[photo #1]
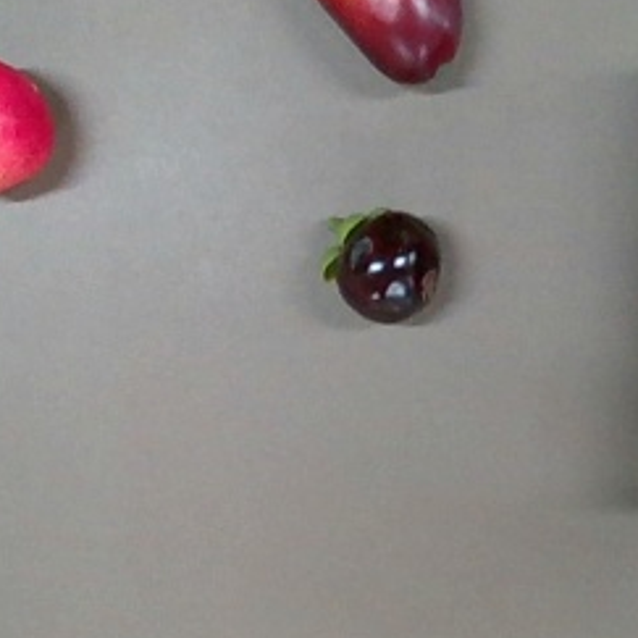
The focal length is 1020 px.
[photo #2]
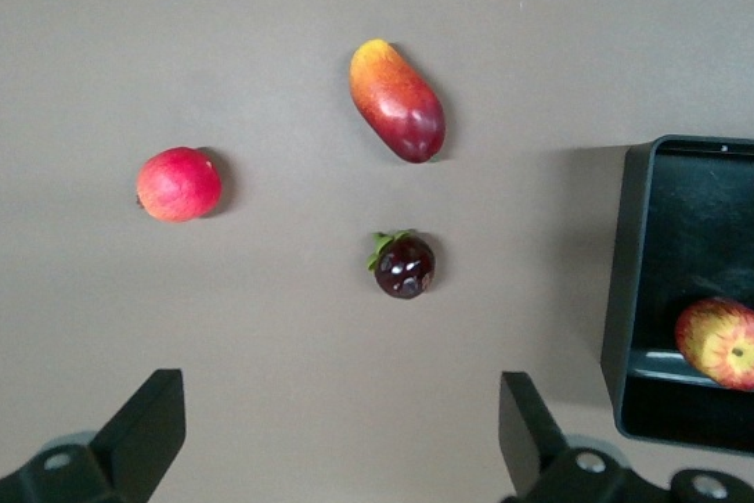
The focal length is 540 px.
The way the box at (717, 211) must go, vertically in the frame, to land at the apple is down.
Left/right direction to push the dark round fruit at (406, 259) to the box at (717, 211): right.
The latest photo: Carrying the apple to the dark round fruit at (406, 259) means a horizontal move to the left in the frame.
